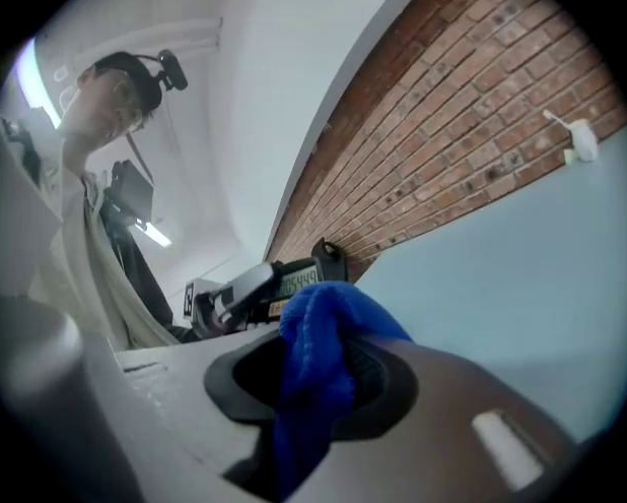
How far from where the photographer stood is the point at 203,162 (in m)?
1.867

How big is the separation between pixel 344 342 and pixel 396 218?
718 millimetres

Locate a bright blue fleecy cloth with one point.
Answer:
[316,334]

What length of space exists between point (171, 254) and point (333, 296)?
14.692ft

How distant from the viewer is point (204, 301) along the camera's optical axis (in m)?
0.188

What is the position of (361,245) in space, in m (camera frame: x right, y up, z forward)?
(0.298, 0.037, 0.927)

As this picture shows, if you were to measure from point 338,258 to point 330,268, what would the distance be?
16.4cm

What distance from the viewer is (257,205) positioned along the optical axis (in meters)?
1.526

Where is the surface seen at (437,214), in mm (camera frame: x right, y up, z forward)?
(497, 144, 509)

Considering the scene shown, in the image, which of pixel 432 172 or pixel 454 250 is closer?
pixel 454 250

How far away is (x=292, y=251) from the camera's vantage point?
180.1cm

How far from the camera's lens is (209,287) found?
203 mm

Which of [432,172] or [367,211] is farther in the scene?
[367,211]

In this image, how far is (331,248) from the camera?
1091mm

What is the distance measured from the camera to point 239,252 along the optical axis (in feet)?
11.789

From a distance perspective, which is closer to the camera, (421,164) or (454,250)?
(454,250)

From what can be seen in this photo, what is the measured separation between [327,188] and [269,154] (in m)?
0.455

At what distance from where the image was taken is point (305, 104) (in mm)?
505
